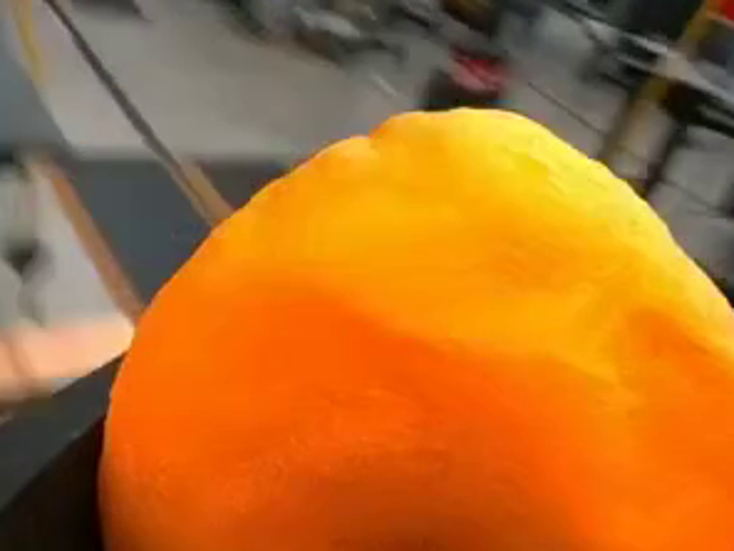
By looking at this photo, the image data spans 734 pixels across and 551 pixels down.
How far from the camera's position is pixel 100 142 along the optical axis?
3.08 meters

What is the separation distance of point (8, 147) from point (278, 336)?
950 millimetres

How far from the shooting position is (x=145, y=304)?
2.36 meters

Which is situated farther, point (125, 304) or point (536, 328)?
point (125, 304)

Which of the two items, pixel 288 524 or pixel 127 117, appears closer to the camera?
pixel 288 524

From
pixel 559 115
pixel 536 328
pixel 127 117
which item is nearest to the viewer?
pixel 536 328

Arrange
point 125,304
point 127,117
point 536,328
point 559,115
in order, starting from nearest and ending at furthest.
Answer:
point 536,328
point 125,304
point 127,117
point 559,115

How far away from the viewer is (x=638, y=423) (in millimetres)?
69

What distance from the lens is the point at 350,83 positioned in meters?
4.71

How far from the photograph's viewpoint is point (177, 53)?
13.451 ft

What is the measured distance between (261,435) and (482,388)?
0.064 ft

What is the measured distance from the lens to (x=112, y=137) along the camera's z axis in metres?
3.15

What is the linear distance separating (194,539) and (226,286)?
2.2 centimetres

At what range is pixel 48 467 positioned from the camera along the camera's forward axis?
0.07 m

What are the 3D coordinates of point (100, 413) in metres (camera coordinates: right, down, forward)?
(-0.027, 0.014, 0.083)

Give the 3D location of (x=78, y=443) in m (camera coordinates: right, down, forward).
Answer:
(-0.028, 0.016, 0.078)

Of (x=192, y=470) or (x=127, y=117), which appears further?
(x=127, y=117)

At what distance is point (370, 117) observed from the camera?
4301mm

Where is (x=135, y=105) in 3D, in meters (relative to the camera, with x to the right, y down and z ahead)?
(-1.003, -0.736, 3.419)

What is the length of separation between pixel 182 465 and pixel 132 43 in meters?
4.27

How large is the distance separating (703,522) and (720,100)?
3244mm

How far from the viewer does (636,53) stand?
2954mm
